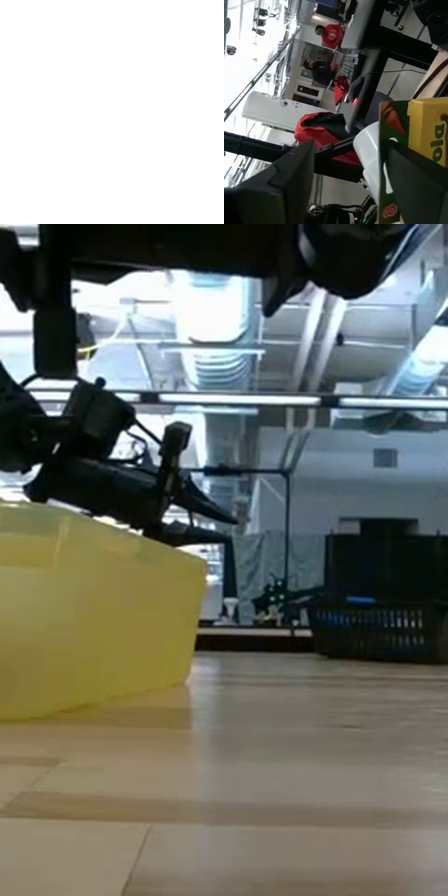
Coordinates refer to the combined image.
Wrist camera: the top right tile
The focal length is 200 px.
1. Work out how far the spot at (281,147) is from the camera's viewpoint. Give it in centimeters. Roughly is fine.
44 cm
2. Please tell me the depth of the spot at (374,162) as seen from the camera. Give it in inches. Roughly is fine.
12 in
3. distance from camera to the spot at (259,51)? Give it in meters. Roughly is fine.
4.57 m
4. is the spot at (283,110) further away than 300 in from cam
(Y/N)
N
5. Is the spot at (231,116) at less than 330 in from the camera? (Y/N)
Y
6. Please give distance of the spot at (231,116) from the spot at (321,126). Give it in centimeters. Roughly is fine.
283 cm
